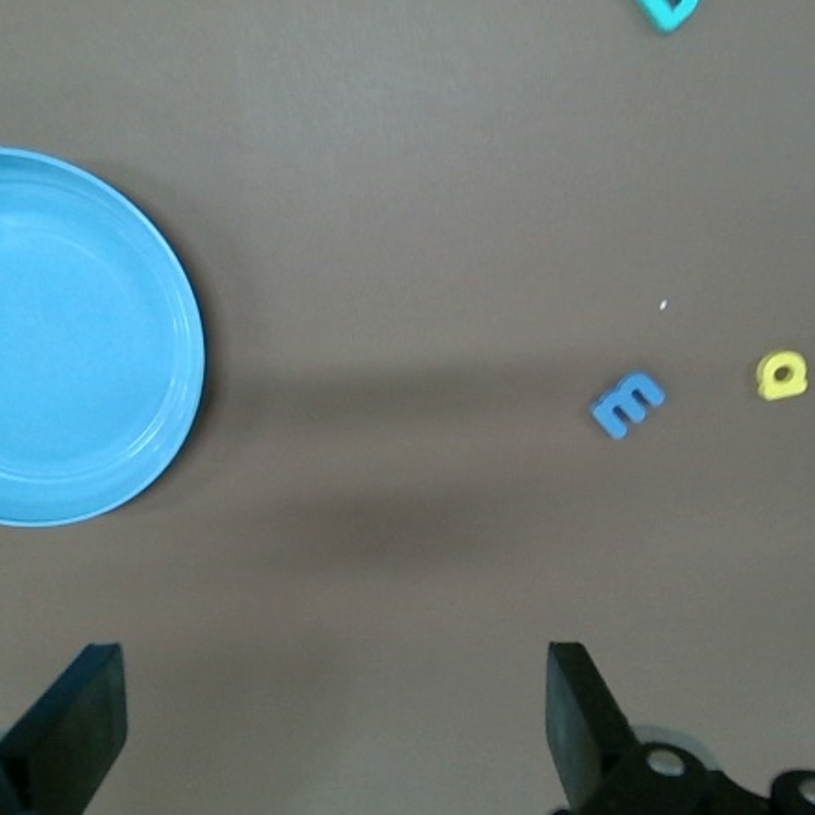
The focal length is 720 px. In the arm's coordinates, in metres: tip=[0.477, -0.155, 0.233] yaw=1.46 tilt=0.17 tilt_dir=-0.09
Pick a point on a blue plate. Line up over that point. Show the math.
Blue plate: at (6, 333)
Where the gripper would land: (362, 386)
Error right in the picture ≈ -0.190 m
Error up in the picture ≈ 0.035 m
Picture right, in the arm's axes = (cos(yaw), sin(yaw)) = (cos(1.46), sin(1.46)) = (0.111, 0.994)
Picture up, in the arm's axes = (-sin(yaw), cos(yaw)) = (-0.994, 0.111)
Move = error right · picture right + error up · picture up = -0.190 · (0.111, 0.994) + 0.035 · (-0.994, 0.111) = (-0.056, -0.185) m
Goal = tip + move = (0.477, -0.155) + (-0.056, -0.185) = (0.421, -0.340) m
Length of the move = √((-0.056)² + (-0.185)²) = 0.193 m
Lined up already (within 0.02 m)? 0.193 ≥ 0.02, so no
